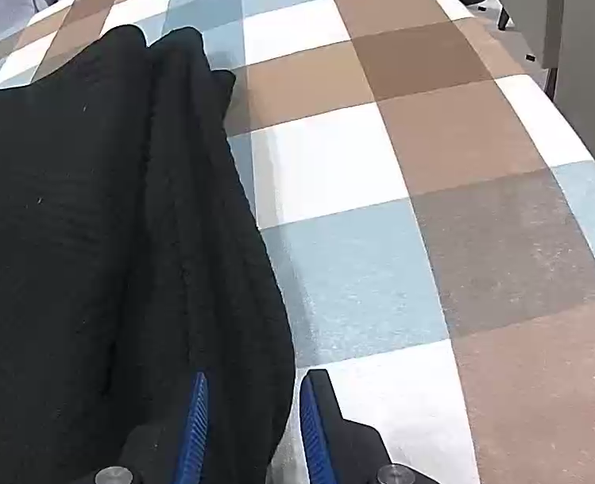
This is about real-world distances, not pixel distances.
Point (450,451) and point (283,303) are 8.1 cm apart.
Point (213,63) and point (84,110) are 9.7 cm apart.
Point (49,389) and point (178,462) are 10.7 cm apart.
